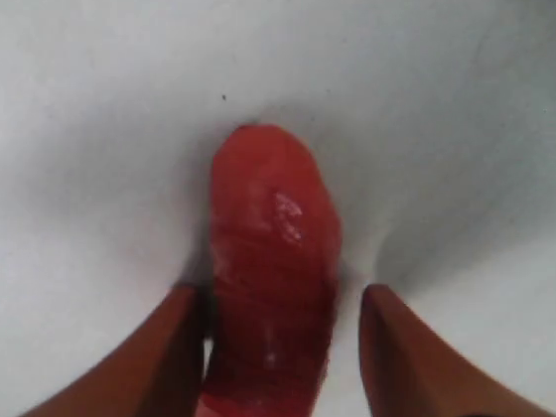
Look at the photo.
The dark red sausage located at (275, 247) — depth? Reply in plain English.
9.9 cm, roughly.
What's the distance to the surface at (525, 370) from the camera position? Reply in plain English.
Maybe 16.2 cm.
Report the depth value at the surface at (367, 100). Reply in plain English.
About 11.2 cm.
